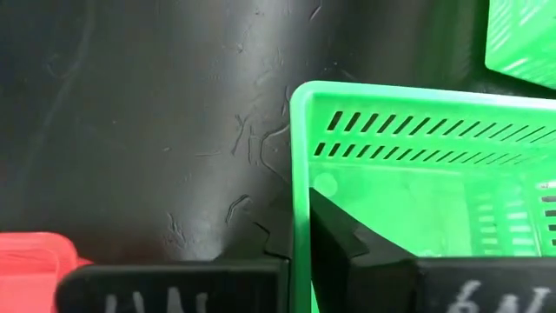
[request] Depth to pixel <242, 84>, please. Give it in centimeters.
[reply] around 15.5 centimeters
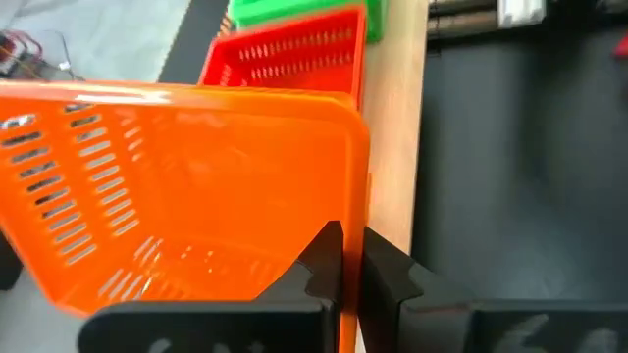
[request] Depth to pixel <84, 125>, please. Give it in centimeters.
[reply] around 15.8 centimeters
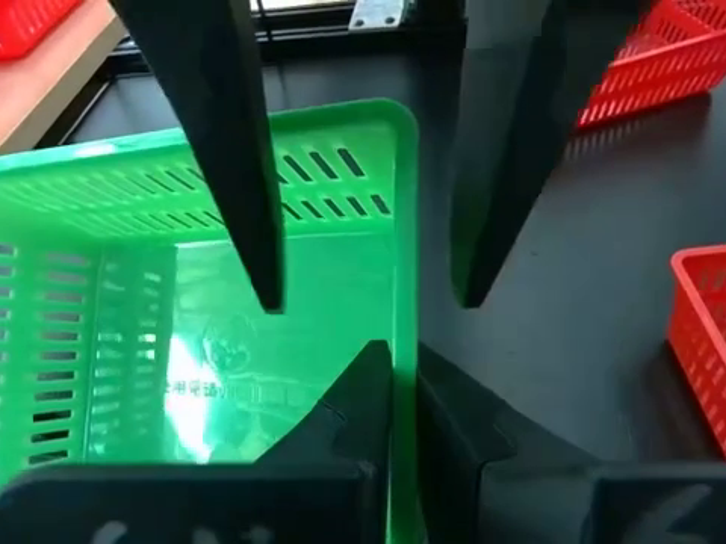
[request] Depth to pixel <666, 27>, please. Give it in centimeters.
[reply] around 40.6 centimeters
